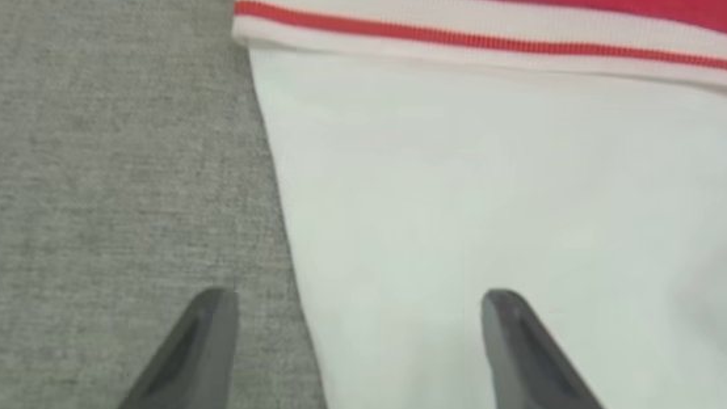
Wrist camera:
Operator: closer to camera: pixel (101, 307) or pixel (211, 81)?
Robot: pixel (101, 307)
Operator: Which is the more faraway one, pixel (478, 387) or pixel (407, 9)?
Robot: pixel (407, 9)
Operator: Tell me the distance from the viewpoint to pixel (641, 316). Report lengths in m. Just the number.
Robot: 0.118
